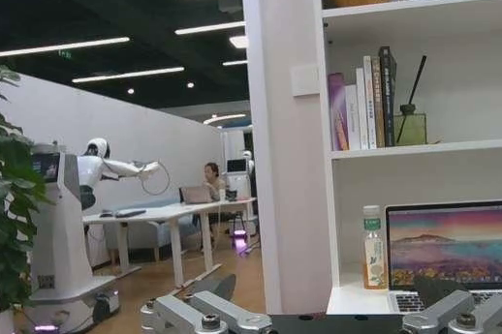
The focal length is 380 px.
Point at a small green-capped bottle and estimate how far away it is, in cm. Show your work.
Position in the image: (374, 248)
Endpoints: (374, 205), (376, 288)
Span in pixels = sqrt((376 - 374)**2 + (288 - 205)**2) = 83 px
Real span ~ 20.3 cm
Distance = focal length * real span / span in pixels = 380 * 20.3 / 83 = 92.9 cm
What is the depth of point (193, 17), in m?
5.938
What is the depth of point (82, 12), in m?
5.679
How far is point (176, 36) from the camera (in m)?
6.398
